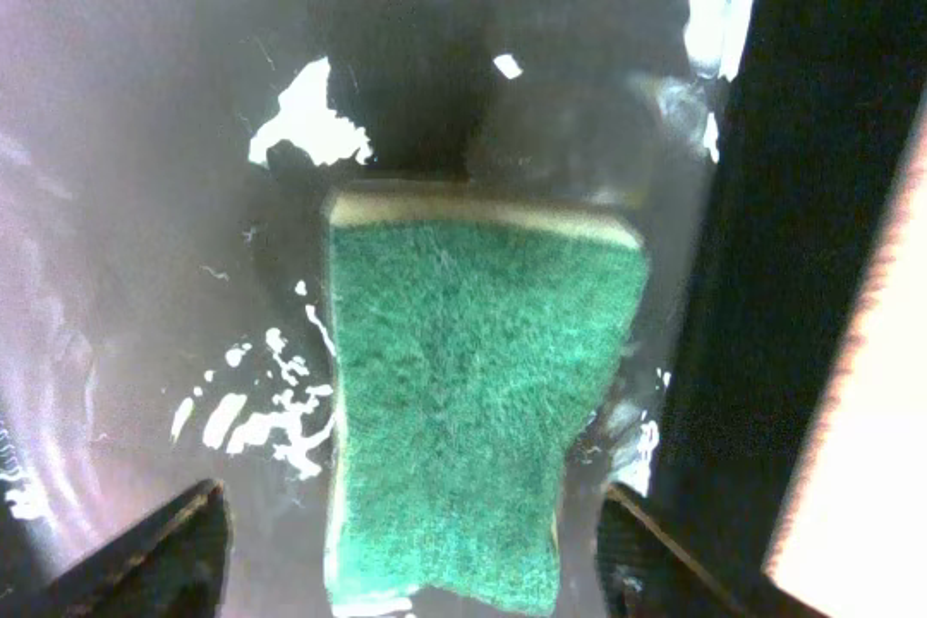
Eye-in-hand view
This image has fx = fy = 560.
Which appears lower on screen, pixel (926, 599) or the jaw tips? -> pixel (926, 599)
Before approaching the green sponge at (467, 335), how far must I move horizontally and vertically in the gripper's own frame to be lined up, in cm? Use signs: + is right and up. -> 1.1, 2.4
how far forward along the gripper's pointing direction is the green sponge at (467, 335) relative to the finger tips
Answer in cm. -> 1.9
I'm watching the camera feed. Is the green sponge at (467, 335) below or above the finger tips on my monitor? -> above
